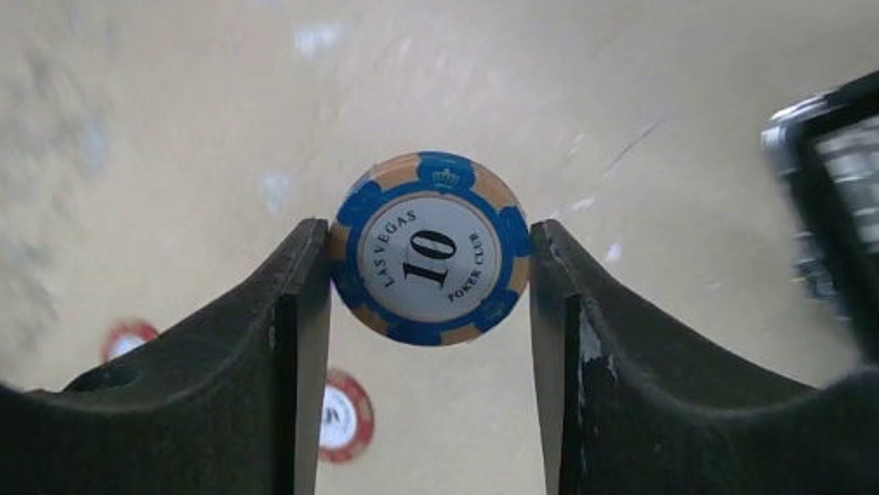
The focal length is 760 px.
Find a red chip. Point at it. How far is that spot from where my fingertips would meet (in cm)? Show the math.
Where the fingertips would meet: pixel (433, 235), depth ≈ 15.0 cm
Red chip: pixel (348, 415), depth ≈ 32.3 cm
Forward = object depth - fingertip depth = 32.3 - 15.0 = 17.3 cm
Right of the fingertips ≈ -3.8 cm
Down from the fingertips ≈ 9.5 cm
Total distance = √(forward² + right² + down²) = √(17.3² + (-3.8)² + 9.5²) = 20.1 cm
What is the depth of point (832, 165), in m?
0.220
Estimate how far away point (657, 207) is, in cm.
28.0
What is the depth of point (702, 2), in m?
0.275
